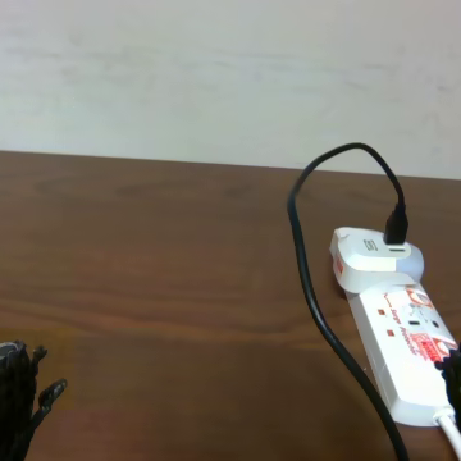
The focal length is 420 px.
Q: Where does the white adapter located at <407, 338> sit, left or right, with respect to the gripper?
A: right
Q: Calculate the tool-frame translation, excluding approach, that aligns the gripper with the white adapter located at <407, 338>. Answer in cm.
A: 12.8 cm right / 13.2 cm down
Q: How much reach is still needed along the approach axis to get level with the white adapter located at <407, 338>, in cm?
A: 17.6 cm
